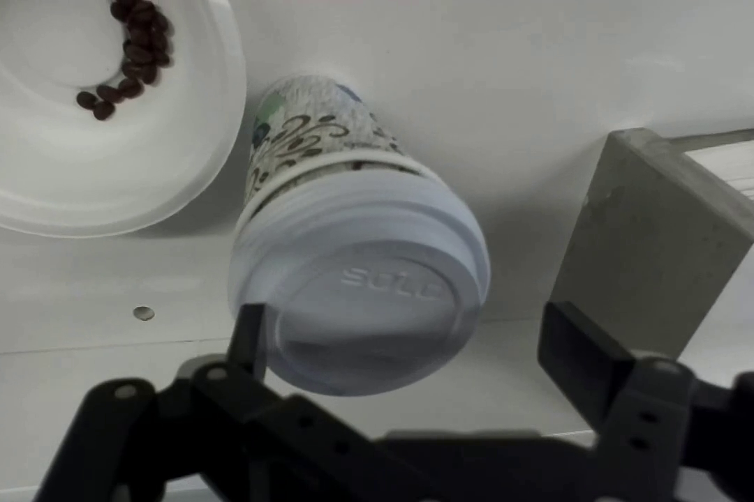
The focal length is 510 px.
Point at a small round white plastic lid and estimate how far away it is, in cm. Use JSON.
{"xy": [361, 260], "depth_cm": 14.5}
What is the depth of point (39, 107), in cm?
24.9
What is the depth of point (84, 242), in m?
0.309
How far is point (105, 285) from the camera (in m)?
0.333
